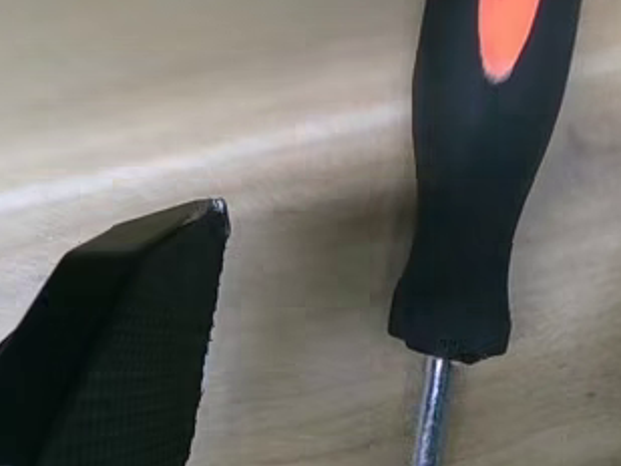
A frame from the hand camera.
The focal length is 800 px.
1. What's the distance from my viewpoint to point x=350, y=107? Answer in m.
The camera is 0.132 meters from point x=350, y=107.
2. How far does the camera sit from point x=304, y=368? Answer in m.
About 0.131 meters from the camera.
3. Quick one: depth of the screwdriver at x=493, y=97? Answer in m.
Around 0.108 meters.
